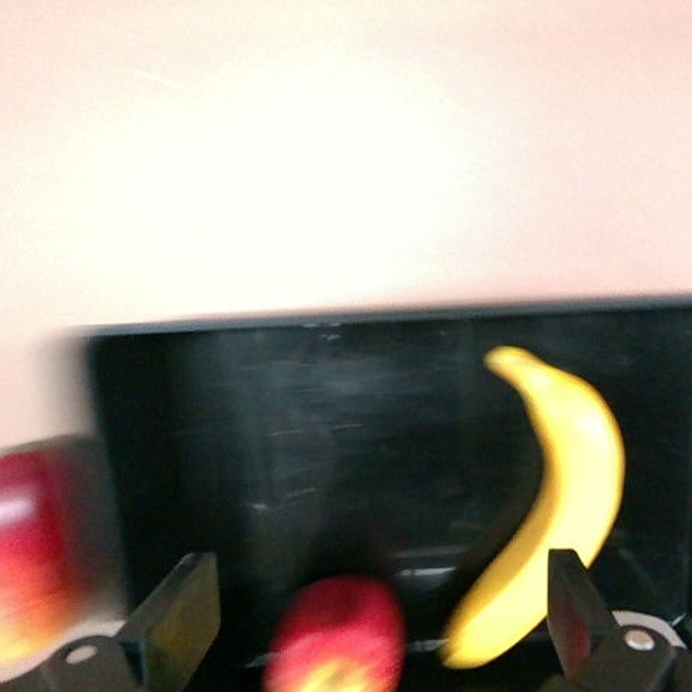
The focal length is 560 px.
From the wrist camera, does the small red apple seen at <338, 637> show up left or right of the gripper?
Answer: left
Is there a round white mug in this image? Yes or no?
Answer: no
